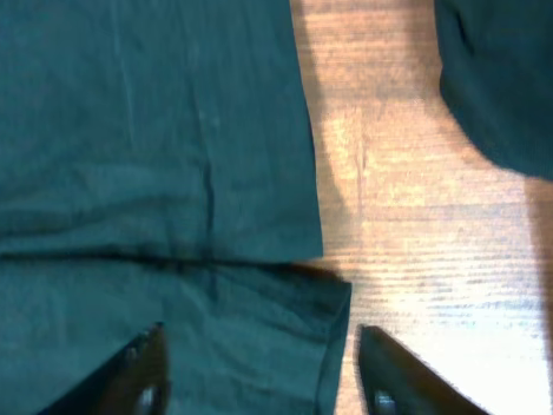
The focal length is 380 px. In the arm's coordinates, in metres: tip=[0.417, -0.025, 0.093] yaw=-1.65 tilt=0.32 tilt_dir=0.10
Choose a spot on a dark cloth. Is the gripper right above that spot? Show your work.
Dark cloth: pixel (546, 51)
Going straight down, the gripper lands at: (283, 249)
Error right in the image ~ 0.107 m
Error up in the image ~ 0.090 m
Image right, in the arm's axes = (cos(yaw), sin(yaw)) = (cos(-1.65), sin(-1.65)) = (-0.079, -0.997)
Image up, in the arm's axes = (-sin(yaw), cos(yaw)) = (0.997, -0.079)
Move = error right * image right + error up * image up = 0.107 * (-0.079, -0.997) + 0.090 * (0.997, -0.079) = (0.081, -0.114) m
Target = tip + move = (0.417, -0.025) + (0.081, -0.114) = (0.498, -0.139) m
Length of the move = sqrt(0.081**2 + (-0.114)**2) = 0.140 m
Lined up (within 0.02 m)? 0.140 >= 0.02, so no
